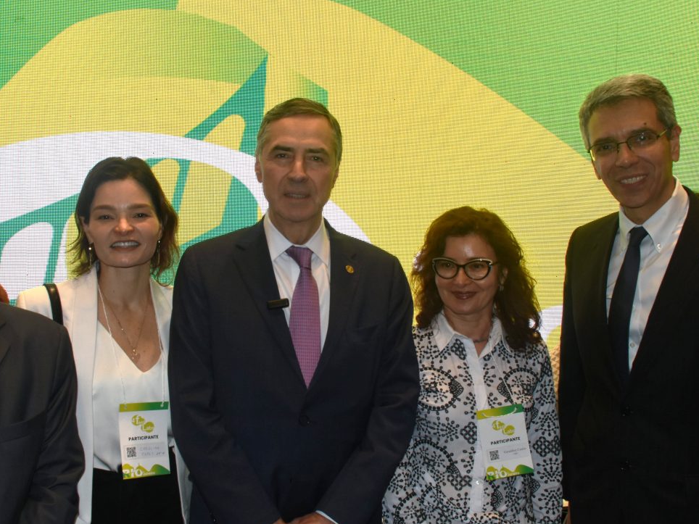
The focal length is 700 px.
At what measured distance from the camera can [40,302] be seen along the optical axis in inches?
84.8

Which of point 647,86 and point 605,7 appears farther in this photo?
point 605,7

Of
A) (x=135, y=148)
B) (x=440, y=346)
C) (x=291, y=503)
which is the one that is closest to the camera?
(x=291, y=503)

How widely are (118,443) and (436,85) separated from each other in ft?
7.88

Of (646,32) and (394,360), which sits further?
(646,32)

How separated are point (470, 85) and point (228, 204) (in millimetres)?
1400

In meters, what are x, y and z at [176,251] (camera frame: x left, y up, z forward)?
(0.64, 0.04, 2.54)

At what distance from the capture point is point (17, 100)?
339cm

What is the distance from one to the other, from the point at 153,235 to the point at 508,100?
2.15 meters

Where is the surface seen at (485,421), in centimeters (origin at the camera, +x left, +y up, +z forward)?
(-41, -48, 213)

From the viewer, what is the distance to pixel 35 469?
180 centimetres

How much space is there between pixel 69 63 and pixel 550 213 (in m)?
2.56

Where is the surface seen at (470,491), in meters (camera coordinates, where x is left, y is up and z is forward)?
(-0.36, -0.69, 2.11)

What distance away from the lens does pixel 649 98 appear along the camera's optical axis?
6.72 feet

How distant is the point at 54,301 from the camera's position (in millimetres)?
2159

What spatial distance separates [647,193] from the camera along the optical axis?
6.65 ft

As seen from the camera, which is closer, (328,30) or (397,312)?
(397,312)

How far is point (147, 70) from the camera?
346 cm

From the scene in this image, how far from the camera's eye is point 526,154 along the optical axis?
364 cm

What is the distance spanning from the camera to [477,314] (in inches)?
90.3

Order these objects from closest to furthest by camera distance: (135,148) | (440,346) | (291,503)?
(291,503), (440,346), (135,148)

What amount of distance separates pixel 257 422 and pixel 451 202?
2.02 metres

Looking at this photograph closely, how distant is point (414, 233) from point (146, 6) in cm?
177
